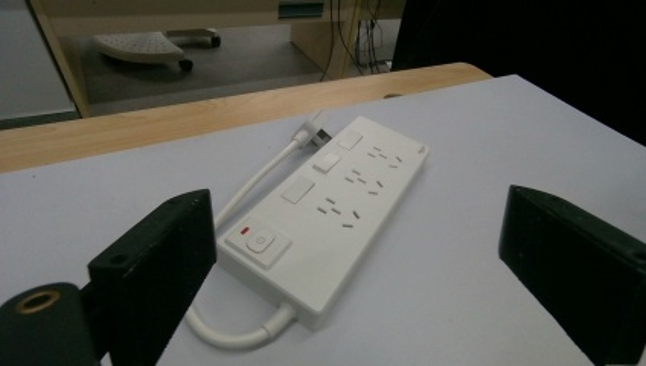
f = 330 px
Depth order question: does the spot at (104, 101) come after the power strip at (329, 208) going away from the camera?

yes

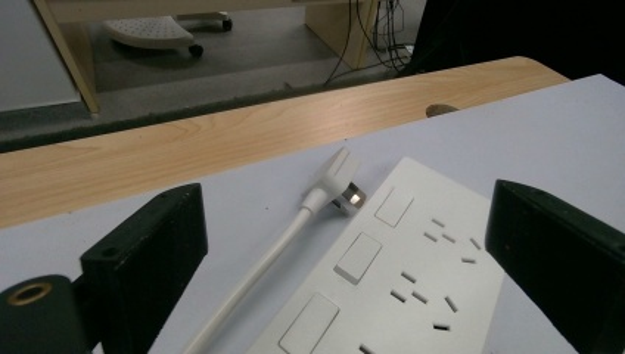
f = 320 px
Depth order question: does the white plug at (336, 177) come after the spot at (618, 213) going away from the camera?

no

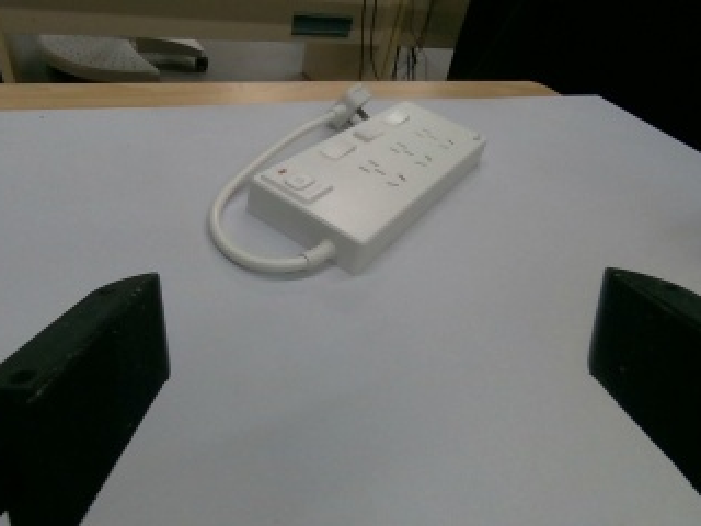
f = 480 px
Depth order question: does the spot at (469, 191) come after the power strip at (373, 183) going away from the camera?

yes

